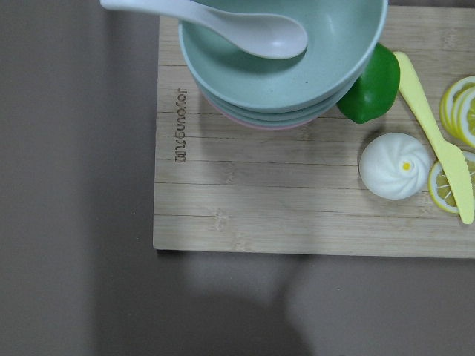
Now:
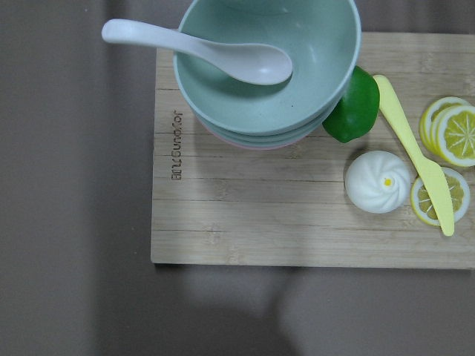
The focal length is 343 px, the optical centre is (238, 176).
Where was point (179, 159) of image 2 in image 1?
[184, 140]
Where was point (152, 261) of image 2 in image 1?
[154, 247]
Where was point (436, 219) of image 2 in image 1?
[454, 206]
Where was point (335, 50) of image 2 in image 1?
[356, 20]
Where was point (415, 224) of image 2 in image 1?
[432, 211]
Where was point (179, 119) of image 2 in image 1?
[183, 97]
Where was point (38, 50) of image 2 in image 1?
[33, 23]
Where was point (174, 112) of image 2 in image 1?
[178, 90]
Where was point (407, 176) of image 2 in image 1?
[427, 160]
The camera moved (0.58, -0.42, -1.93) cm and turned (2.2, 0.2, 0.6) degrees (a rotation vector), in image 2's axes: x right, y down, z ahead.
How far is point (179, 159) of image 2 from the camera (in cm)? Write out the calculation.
In image 1: (184, 140)
Lens distortion: small
With the camera's turn undone = (184, 140) rotated by (-2.2, -0.2, -0.6) degrees = (183, 154)
Shift in y = 154 - 159 = -5 px, too small to triangulate
Depth ≈ 35.0 cm
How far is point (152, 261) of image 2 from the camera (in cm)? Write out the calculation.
In image 1: (154, 247)
Lens distortion: small
With the camera's turn undone = (154, 247) rotated by (-2.2, -0.2, -0.6) degrees = (153, 262)
Shift in x = 153 - 152 = 1 px, too small to triangulate
Depth ≈ 34.8 cm
